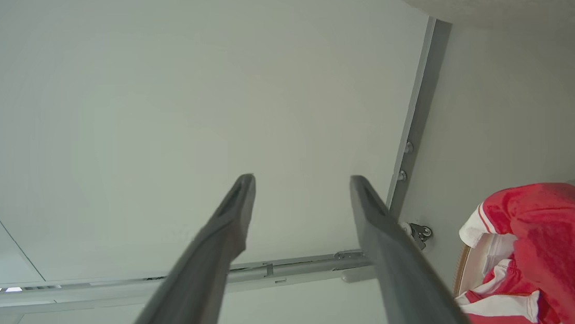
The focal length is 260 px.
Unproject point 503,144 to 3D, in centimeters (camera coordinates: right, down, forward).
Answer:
(43.4, -3.4, 49.0)

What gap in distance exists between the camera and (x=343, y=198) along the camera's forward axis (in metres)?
0.815

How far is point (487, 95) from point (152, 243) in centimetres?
98.0

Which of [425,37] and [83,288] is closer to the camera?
[425,37]

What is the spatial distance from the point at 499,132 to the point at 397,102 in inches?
9.57

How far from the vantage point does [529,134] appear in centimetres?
43.7

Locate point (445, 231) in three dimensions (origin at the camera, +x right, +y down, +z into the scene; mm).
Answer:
(431, 190, 675)

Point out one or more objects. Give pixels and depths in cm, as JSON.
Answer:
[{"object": "clothing", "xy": [548, 250], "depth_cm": 23.8}]

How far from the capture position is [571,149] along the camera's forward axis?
369 millimetres

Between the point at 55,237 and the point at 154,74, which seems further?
the point at 55,237

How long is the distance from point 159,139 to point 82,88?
189 millimetres

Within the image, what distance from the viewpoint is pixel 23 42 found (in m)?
0.495

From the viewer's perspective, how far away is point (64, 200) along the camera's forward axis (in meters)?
0.683

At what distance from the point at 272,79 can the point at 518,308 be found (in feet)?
1.972

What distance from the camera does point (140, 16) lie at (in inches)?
20.08

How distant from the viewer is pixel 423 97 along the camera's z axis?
2.340ft

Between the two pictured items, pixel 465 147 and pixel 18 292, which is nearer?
pixel 465 147

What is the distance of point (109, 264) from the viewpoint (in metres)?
0.826
